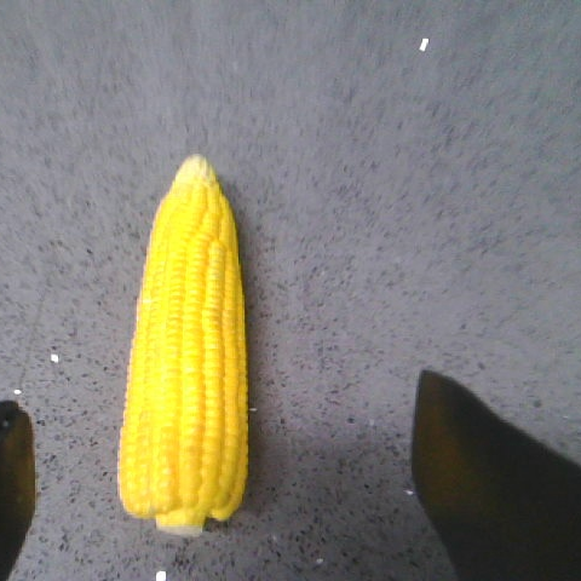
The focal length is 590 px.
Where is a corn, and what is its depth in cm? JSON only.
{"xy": [185, 424], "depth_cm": 22.6}
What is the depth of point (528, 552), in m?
0.08
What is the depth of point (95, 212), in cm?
33.8
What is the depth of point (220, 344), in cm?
24.6
